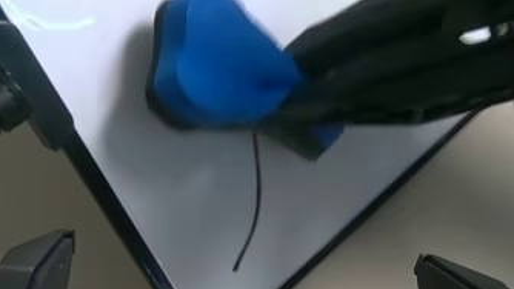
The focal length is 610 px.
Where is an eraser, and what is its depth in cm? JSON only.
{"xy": [219, 65], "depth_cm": 16.6}
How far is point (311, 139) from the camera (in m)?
0.199
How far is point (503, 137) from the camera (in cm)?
25.4
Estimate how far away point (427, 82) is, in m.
0.175
